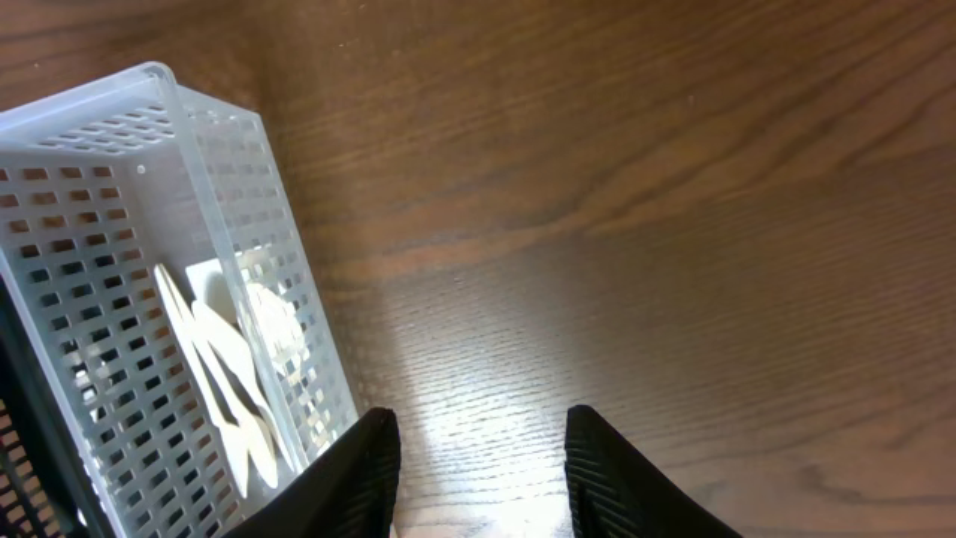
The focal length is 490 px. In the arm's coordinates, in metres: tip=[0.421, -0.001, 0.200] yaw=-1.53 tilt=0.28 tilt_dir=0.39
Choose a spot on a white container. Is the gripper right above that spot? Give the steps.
White container: at (141, 184)
Going straight down, the gripper lands at: (508, 267)
Error right in the image ≈ -0.240 m
Error up in the image ≈ 0.050 m
Image right, in the arm's axes = (cos(yaw), sin(yaw)) = (cos(-1.53), sin(-1.53)) = (0.041, -0.999)
Image up, in the arm's axes = (-sin(yaw), cos(yaw)) = (0.999, 0.041)
Move = error right × image right + error up × image up = -0.240 × (0.041, -0.999) + 0.050 × (0.999, 0.041) = (0.040, 0.242) m
Target = tip + move = (0.421, -0.001) + (0.040, 0.242) = (0.461, 0.241) m
Length of the move = √(0.040² + 0.242²) = 0.245 m
Lined up (within 0.02 m)? 0.245 ≥ 0.02, so no
